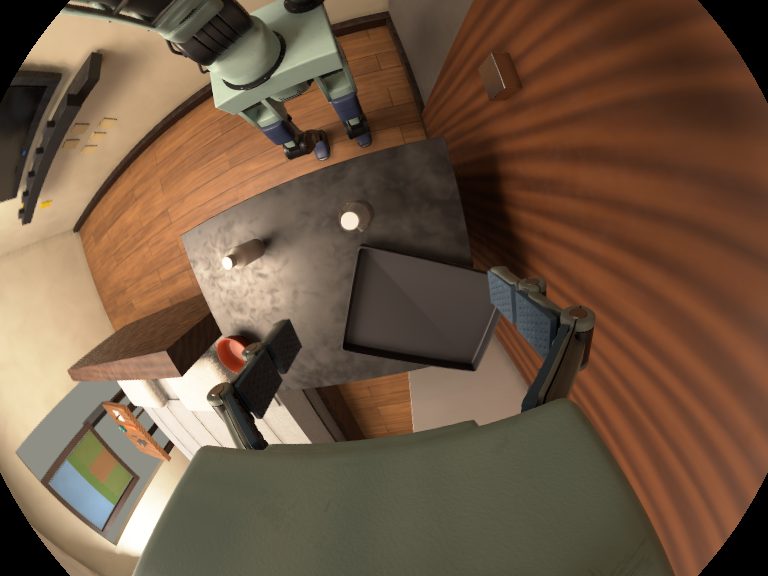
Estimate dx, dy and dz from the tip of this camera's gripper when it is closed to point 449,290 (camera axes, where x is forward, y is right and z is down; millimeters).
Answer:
(317, 124, -11)

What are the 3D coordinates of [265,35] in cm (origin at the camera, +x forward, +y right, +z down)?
(24.5, -19.8, -42.2)

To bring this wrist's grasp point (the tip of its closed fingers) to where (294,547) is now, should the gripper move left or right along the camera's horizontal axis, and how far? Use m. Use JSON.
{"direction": "left", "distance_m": 0.017}

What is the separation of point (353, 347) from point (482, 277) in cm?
29.8

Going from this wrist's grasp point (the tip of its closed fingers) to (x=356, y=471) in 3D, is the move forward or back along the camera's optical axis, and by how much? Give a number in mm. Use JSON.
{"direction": "back", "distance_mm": 132}

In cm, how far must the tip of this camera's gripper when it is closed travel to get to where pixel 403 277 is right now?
31.3

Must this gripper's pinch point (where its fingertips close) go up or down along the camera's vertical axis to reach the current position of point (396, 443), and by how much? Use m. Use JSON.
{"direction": "down", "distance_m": 0.017}

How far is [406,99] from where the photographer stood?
119.6 centimetres

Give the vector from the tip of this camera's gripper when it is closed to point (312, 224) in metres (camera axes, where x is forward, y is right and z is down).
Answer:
(0.279, -0.134, -0.132)

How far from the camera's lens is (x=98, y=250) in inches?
60.13

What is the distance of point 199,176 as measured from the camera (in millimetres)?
1346

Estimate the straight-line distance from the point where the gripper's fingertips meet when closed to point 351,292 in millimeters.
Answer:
301

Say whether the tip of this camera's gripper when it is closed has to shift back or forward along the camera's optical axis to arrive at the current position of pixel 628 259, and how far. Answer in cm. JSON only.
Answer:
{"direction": "forward", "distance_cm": 5.7}

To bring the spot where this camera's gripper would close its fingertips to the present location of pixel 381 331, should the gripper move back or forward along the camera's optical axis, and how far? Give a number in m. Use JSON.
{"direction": "forward", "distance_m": 0.352}

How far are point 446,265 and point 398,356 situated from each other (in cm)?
21.9

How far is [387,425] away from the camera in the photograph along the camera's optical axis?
2.093 m

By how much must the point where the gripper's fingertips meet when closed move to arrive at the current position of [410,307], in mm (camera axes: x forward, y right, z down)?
(331, 49, 23)

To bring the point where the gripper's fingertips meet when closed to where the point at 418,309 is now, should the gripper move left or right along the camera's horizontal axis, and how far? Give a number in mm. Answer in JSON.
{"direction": "right", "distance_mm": 65}

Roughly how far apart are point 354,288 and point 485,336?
29.6cm

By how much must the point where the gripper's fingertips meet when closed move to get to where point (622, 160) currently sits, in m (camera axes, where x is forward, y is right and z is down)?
(0.015, 0.284, -0.169)
